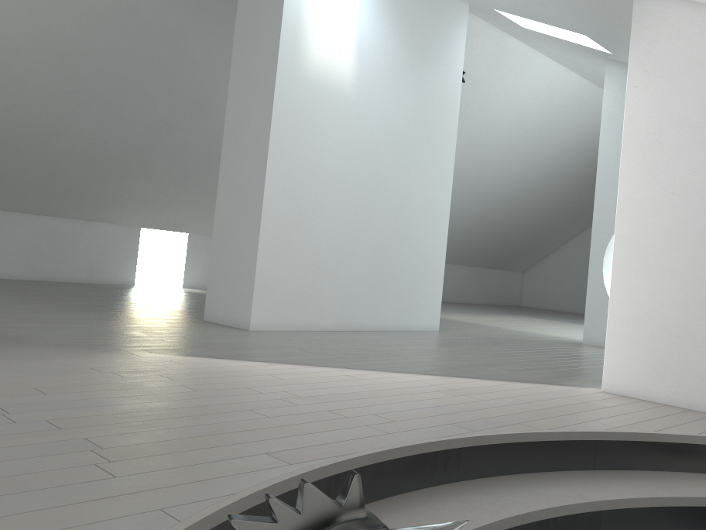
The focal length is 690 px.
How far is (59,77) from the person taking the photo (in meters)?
7.57

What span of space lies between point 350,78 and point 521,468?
177 inches

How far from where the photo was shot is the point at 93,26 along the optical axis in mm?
7152

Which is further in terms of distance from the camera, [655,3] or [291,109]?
[291,109]

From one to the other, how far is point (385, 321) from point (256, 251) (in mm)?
1828

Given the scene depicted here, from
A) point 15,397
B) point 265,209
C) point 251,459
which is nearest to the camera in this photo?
point 251,459

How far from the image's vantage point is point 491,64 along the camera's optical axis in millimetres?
10148

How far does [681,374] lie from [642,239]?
2.74 feet

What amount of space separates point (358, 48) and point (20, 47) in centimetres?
356

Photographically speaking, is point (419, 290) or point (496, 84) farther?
point (496, 84)

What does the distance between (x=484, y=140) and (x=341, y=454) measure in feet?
33.9

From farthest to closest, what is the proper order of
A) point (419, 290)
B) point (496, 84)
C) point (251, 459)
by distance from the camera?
point (496, 84) → point (419, 290) → point (251, 459)

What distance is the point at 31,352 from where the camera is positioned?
12.2 feet

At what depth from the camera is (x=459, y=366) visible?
16.0 feet

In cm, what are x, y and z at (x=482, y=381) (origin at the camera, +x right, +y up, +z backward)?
(80, -72, -429)

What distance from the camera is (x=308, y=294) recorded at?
633 centimetres

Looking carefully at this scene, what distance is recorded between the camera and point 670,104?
419 cm

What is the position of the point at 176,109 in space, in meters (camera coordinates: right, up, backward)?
(-2.24, 1.97, -8.66)

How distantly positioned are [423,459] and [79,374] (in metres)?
1.69

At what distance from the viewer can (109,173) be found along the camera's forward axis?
9.27 meters

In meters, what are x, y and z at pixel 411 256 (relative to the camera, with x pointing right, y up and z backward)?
(0.63, 0.09, -7.35)

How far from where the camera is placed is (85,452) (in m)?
2.08
